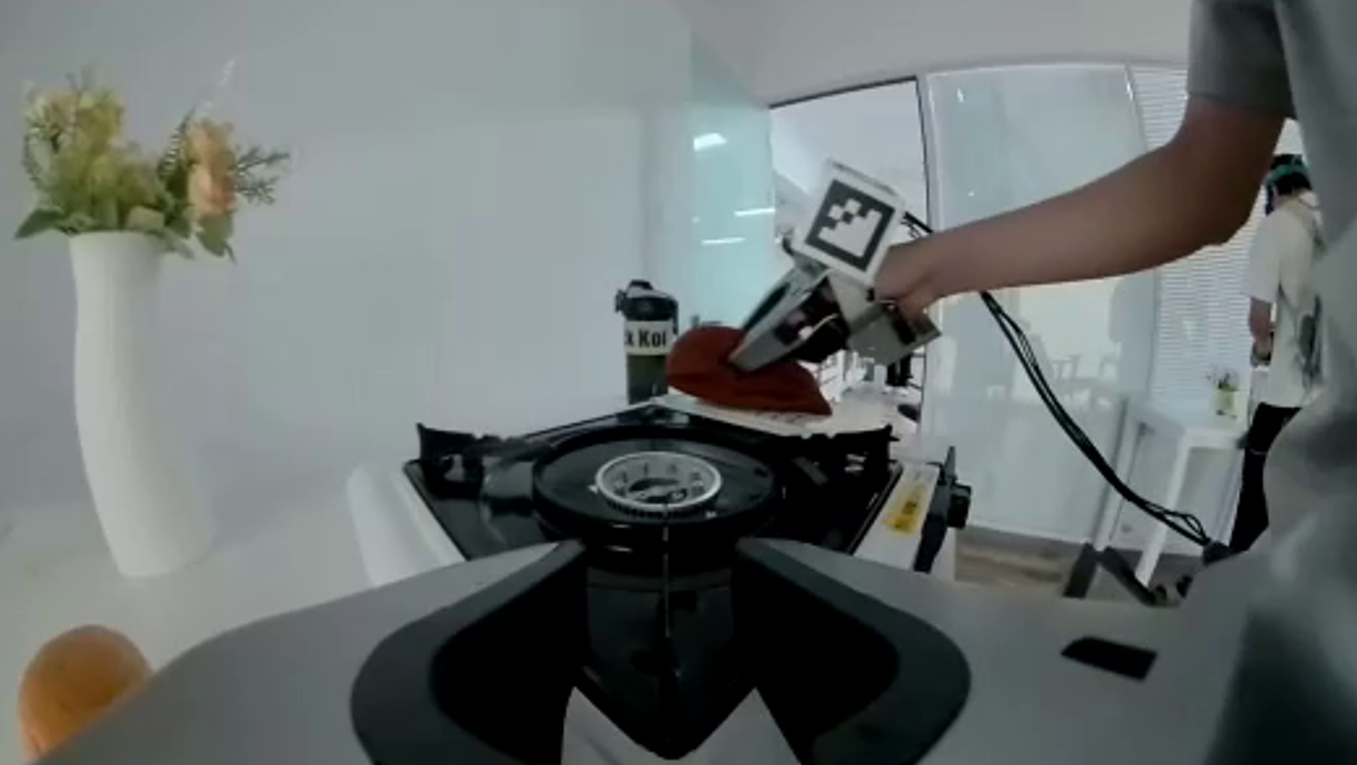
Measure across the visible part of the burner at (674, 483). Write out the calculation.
True size ≈ 6.7 cm
Edges: (593, 483), (721, 483)
Apparent size = 721 - 593 = 128 px
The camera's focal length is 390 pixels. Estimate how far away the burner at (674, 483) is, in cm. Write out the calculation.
Depth = focal length * true size / apparent size = 390 * 6.7 / 128 = 20.4 cm
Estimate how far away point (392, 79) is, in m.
0.763
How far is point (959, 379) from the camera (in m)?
1.670
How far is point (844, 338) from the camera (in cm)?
31.3
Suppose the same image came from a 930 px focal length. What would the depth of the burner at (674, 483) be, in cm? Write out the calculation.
Depth = focal length * true size / apparent size = 930 * 6.7 / 128 = 48.7 cm
